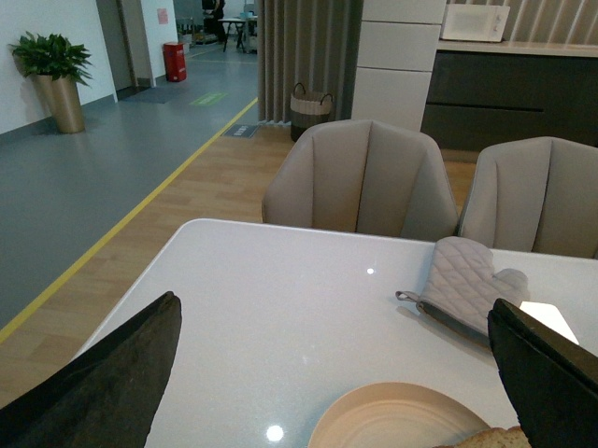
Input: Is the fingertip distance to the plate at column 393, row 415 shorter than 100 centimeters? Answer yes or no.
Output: yes
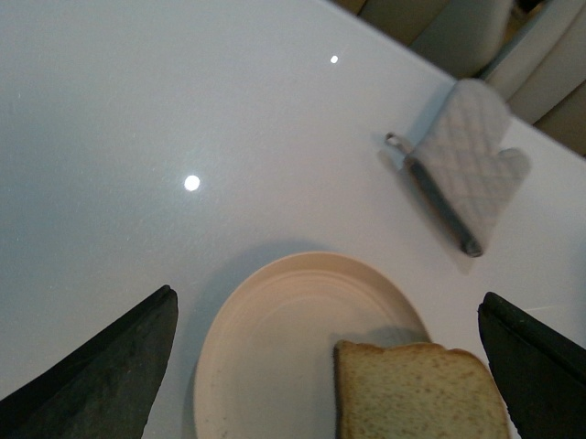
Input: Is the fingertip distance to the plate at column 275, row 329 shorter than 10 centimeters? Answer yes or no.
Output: no
